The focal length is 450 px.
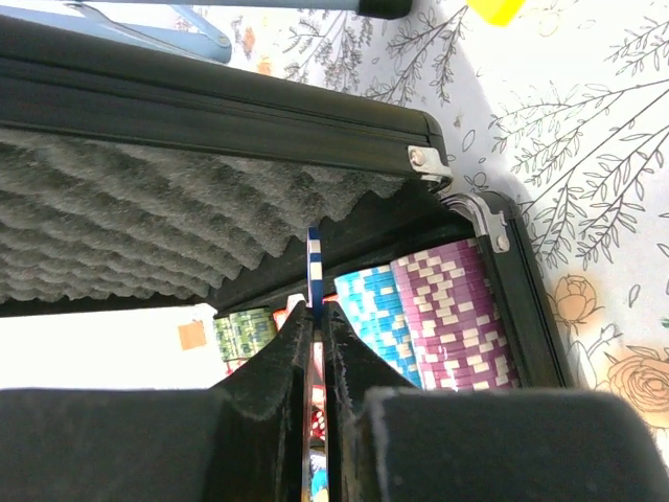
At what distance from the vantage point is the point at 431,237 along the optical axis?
17.9 cm

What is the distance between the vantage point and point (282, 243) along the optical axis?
255mm

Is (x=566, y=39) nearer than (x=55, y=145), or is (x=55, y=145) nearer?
(x=55, y=145)

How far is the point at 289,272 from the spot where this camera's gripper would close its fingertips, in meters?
0.126

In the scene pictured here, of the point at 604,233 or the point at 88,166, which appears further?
the point at 604,233

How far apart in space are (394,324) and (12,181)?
15.7cm

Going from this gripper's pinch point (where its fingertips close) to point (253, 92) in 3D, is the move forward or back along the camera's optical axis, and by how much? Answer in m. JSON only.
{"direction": "back", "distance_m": 0.024}

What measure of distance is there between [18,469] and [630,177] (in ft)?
0.604

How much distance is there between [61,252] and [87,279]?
81 millimetres

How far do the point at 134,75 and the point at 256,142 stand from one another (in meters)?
0.034

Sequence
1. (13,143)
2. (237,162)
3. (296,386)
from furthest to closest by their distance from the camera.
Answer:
1. (237,162)
2. (13,143)
3. (296,386)

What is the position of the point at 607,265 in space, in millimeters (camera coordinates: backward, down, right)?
(-168, 5, 101)

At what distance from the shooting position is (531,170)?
0.187 meters

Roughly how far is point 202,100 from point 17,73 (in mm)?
41

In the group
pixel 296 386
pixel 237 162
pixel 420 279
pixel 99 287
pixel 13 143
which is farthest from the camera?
pixel 99 287

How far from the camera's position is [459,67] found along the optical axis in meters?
0.208

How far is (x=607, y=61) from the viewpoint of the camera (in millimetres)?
160

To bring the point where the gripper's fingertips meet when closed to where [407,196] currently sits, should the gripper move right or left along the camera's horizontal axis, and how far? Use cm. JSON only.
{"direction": "right", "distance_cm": 3.4}

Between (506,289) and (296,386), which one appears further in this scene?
(506,289)

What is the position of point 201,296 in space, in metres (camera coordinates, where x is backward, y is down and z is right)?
(-0.383, 0.039, -0.114)

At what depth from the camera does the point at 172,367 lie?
666 millimetres

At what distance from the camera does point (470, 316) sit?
0.173m

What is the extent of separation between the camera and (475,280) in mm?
175

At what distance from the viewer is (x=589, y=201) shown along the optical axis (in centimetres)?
17.1

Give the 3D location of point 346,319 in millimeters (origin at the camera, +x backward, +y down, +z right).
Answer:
(-124, 19, 3)

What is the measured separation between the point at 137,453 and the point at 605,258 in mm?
180

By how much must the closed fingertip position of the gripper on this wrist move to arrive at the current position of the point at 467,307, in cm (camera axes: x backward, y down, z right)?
(-2.4, 0.2, 5.6)
